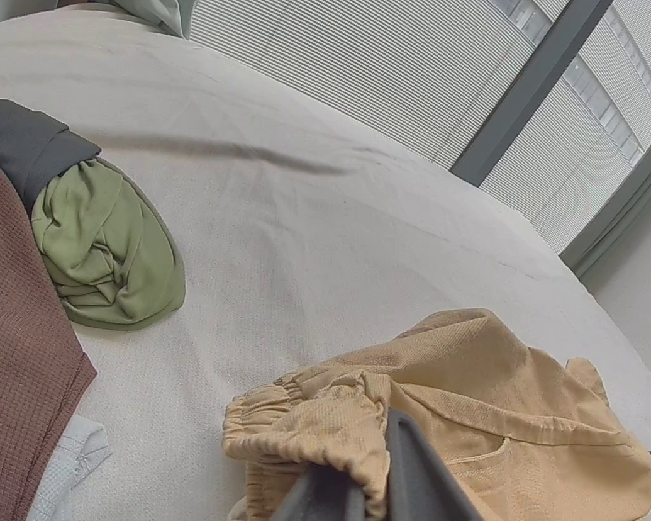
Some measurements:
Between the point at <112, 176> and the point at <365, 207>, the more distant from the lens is the point at <365, 207>.
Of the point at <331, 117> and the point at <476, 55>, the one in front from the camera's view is the point at <331, 117>.
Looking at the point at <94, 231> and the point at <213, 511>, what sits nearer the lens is the point at <213, 511>.
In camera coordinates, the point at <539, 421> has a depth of 0.18 m.
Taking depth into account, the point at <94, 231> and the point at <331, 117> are 0.85 m apart.
